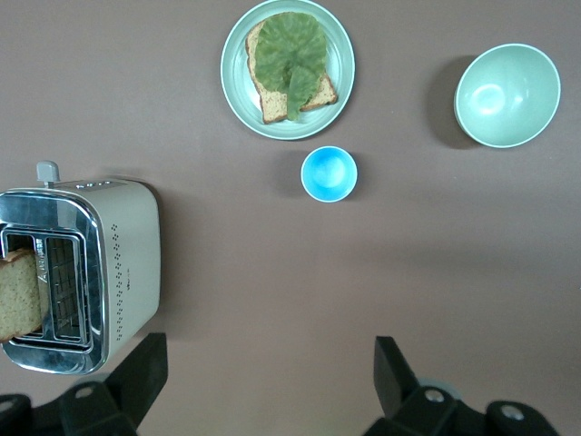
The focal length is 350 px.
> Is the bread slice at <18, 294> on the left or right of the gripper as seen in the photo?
left
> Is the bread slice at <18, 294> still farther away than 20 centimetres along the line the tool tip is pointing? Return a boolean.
True
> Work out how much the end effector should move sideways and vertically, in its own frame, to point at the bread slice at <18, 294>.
Left 33.6 centimetres; down 5.3 centimetres
